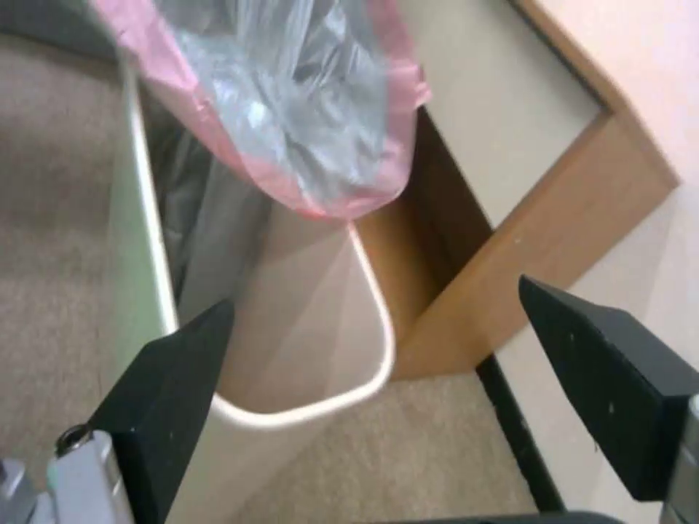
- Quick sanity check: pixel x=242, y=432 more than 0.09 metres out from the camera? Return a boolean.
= true
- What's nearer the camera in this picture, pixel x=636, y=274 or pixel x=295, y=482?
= pixel x=295, y=482
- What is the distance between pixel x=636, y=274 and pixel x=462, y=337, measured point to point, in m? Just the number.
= 0.291
